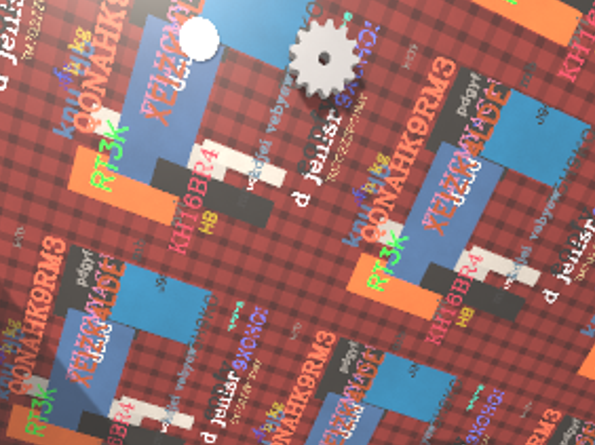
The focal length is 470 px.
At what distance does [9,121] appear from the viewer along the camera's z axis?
0.934ft

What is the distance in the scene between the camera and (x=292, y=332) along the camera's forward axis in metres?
0.314

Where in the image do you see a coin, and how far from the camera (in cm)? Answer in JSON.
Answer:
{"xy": [199, 39], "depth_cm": 28.0}

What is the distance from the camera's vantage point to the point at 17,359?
1.013ft

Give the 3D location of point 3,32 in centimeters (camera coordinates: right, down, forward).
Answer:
(-16.3, -10.2, 27.7)

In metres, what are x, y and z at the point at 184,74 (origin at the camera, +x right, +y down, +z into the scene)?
(-0.065, -0.082, 0.285)

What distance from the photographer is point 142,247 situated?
30.0cm

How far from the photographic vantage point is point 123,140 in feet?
0.949

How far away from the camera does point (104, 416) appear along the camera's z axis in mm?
318

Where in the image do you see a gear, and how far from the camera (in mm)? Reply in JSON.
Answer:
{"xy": [325, 47], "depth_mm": 264}

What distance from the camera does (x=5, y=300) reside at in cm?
30.2

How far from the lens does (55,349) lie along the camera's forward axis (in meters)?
0.309
